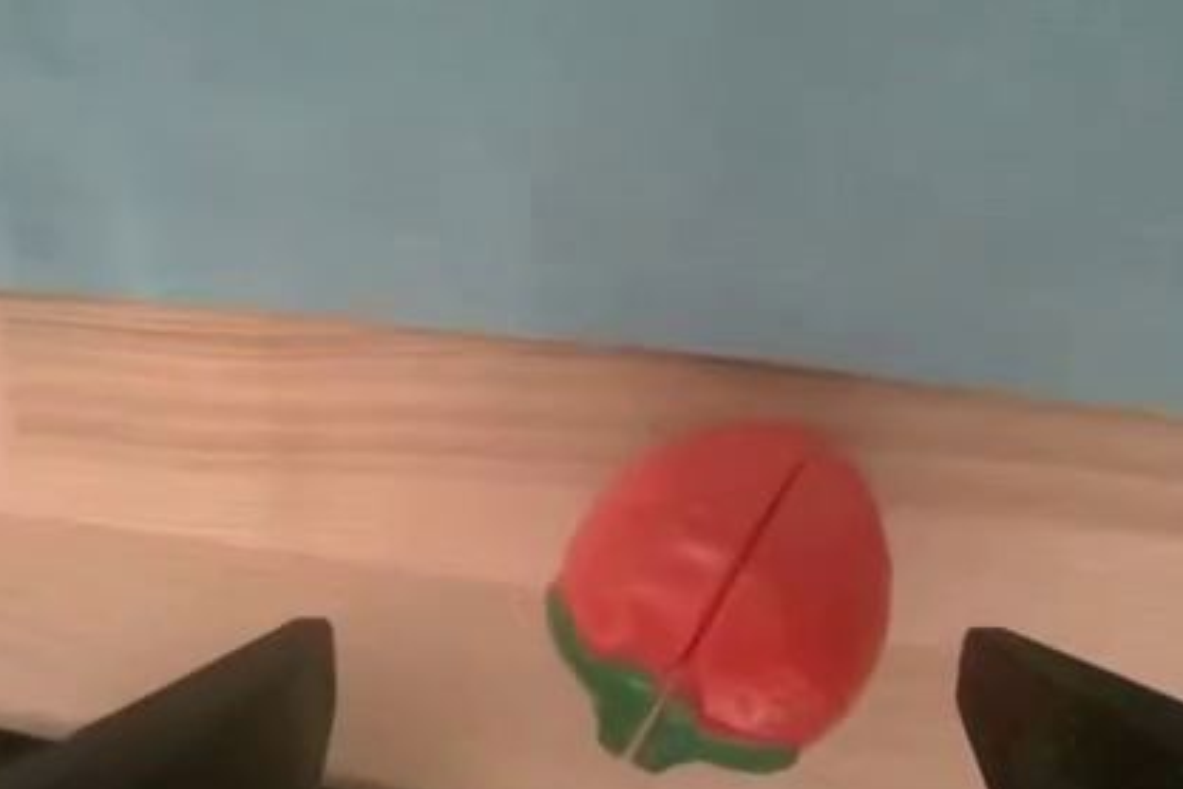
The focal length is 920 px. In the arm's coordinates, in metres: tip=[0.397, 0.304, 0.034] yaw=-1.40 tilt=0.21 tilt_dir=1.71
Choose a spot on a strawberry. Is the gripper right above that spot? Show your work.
Strawberry: at (724, 594)
Where the gripper would land: (664, 654)
Gap right in the image ~ 0.007 m
Gap up in the image ~ 0.009 m
Image right, in the arm's axes = (cos(yaw), sin(yaw)) = (cos(-1.40), sin(-1.40)) = (0.170, -0.985)
Image up, in the arm's axes = (-sin(yaw), cos(yaw)) = (0.985, 0.170)
Move = gap right * image right + gap up * image up = 0.007 * (0.170, -0.985) + 0.009 * (0.985, 0.170) = (0.010, -0.005) m
New position = tip + move = (0.397, 0.304) + (0.010, -0.005) = (0.407, 0.299) m
Distance to move = sqrt(0.010**2 + (-0.005)**2) = 0.011 m
Lined up (within 0.02 m)? 0.011 < 0.02, so yes
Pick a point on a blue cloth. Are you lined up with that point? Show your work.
Blue cloth: at (605, 163)
Where the gripper would land: (664, 654)
Gap right in the image ~ -0.015 m
Gap up in the image ~ 0.054 m
Image right, in the arm's axes = (cos(yaw), sin(yaw)) = (cos(-1.40), sin(-1.40)) = (0.170, -0.985)
Image up, in the arm's axes = (-sin(yaw), cos(yaw)) = (0.985, 0.170)
Move = gap right * image right + gap up * image up = -0.015 * (0.170, -0.985) + 0.054 * (0.985, 0.170) = (0.051, 0.024) m
New position = tip + move = (0.397, 0.304) + (0.051, 0.024) = (0.448, 0.328) m
Distance to move = sqrt(0.051**2 + 0.024**2) = 0.056 m
Lined up (within 0.02 m)? 0.056 >= 0.02, so no
